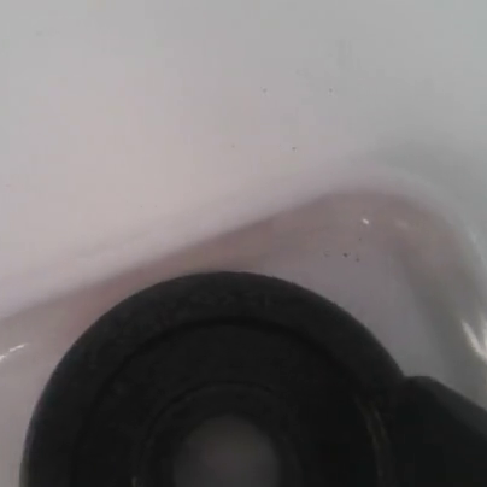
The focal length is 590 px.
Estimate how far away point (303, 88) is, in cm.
17.6
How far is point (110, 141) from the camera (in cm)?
17.1
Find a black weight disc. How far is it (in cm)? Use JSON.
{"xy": [200, 348], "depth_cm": 13.5}
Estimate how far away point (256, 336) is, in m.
0.136
